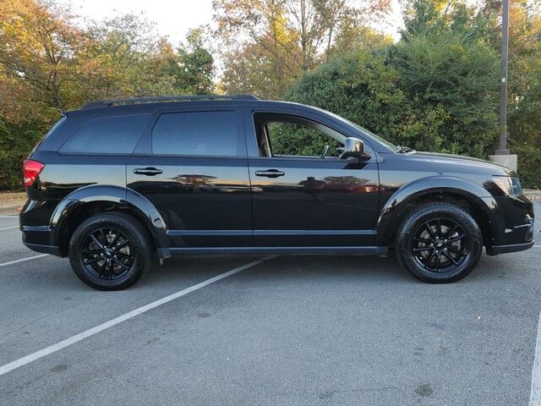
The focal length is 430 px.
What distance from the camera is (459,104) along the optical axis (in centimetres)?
1041

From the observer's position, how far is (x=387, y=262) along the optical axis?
5.20 metres

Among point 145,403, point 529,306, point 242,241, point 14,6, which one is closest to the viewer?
point 145,403

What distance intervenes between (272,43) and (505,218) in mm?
15283

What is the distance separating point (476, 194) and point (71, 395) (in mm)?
3841

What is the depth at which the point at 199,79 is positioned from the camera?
27.4m

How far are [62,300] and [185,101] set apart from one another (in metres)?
2.39

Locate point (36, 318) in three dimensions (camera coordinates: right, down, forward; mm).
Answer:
(-2108, 1041, 3898)

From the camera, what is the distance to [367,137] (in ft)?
14.6

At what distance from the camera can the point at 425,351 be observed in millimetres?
3053

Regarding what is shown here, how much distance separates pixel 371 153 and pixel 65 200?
10.3 ft

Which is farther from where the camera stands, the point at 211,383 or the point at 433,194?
the point at 433,194

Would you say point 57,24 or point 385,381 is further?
point 57,24

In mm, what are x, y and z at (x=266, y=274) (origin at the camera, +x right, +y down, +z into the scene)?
(-43, 813, 4918)

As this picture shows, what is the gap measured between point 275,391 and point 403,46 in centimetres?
1057

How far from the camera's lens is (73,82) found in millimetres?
13789

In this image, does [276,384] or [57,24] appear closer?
[276,384]

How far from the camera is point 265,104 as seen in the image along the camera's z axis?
455 centimetres

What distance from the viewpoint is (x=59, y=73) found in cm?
1323

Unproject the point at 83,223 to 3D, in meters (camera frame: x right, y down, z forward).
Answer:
(-1.93, 0.21, 4.45)

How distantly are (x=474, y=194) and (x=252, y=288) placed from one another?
241 centimetres

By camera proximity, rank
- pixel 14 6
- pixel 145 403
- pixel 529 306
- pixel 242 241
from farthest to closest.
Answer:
1. pixel 14 6
2. pixel 242 241
3. pixel 529 306
4. pixel 145 403

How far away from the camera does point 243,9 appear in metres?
16.8
